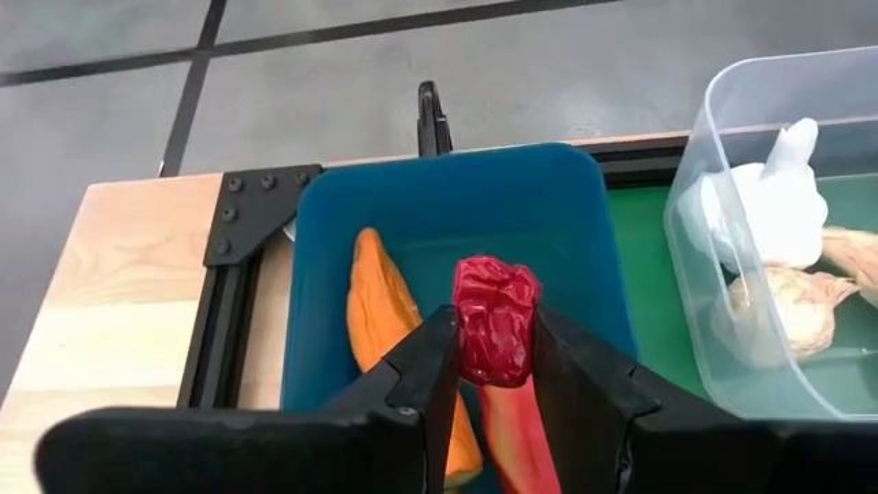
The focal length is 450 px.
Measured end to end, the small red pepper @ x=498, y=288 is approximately 2.8 centimetres.
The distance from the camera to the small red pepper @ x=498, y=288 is 10.4 centimetres.
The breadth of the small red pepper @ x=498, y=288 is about 1.6 centimetres.
